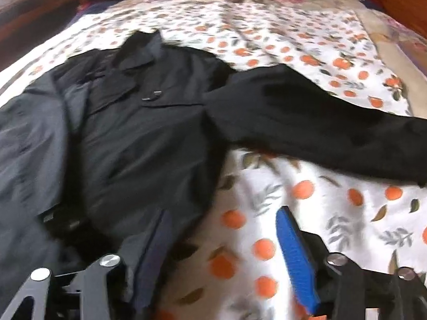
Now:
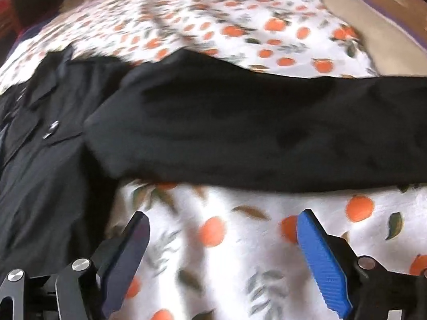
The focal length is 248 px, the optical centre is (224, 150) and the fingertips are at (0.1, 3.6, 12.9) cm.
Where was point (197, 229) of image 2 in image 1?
[292, 187]
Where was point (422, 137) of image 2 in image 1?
out of view
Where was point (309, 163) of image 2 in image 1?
[367, 158]
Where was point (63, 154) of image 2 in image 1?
[179, 115]
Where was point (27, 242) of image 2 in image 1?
[137, 175]
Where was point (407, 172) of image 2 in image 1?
[425, 173]
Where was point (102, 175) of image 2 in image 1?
[219, 137]
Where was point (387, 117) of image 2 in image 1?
[415, 142]
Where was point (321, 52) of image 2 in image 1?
[375, 93]
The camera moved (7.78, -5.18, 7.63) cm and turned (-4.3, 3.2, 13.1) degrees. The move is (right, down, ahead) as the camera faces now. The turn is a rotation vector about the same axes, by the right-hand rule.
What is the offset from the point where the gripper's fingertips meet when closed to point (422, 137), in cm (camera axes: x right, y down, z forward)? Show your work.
Same point in image 1: out of view, so can't triangulate
Depth ≈ 14.7 cm
Right of the camera ≈ 15.4 cm
Down from the camera ≈ -1.0 cm
From the fingertips = (right, down, depth) - fingertips = (15.4, -1.0, 14.7) - (0.1, 3.6, 12.9) = (15.3, -4.6, 1.8) cm
Between the fingers? no
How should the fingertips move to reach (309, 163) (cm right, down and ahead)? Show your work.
Same point in image 1: (367, 158)
Lens distortion: too large to triangulate
Depth ≈ 17.0 cm
Right of the camera ≈ 6.1 cm
Down from the camera ≈ 1.0 cm
From the fingertips = (right, down, depth) - fingertips = (6.1, 1.0, 17.0) - (0.1, 3.6, 12.9) = (6.0, -2.6, 4.1) cm
Between the fingers? no
